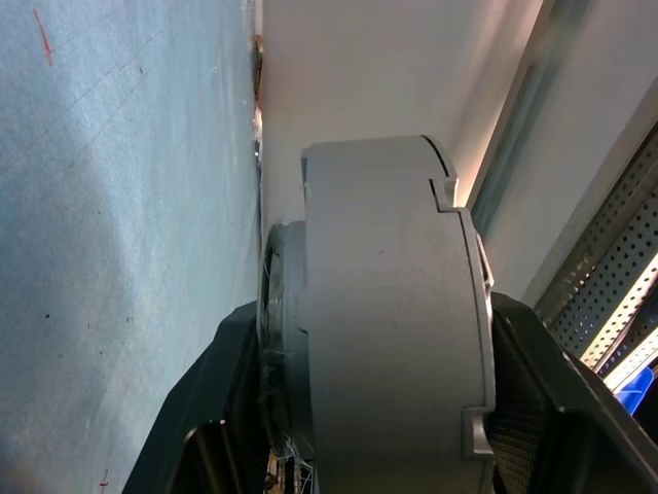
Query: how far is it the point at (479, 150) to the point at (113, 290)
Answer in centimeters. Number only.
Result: 69.3
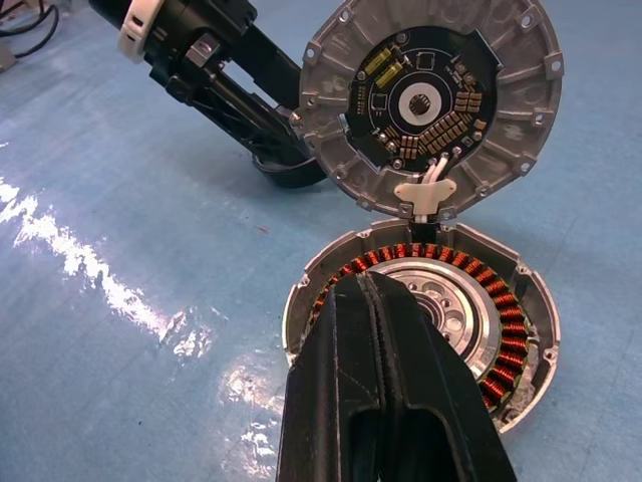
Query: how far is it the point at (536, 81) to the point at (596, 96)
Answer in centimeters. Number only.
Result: 15.5
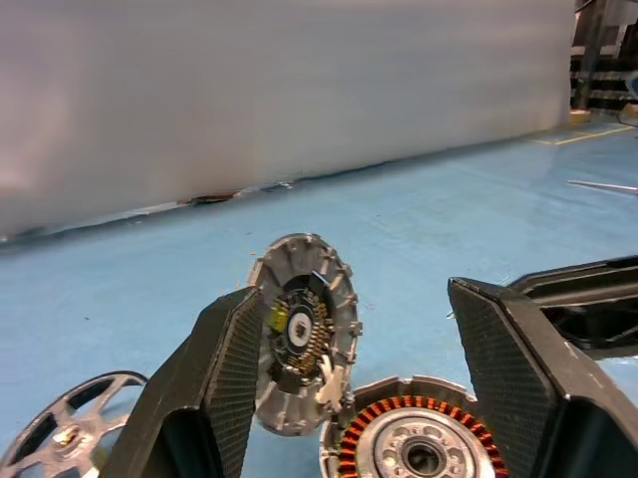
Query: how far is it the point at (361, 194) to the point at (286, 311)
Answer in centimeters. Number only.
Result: 41.1
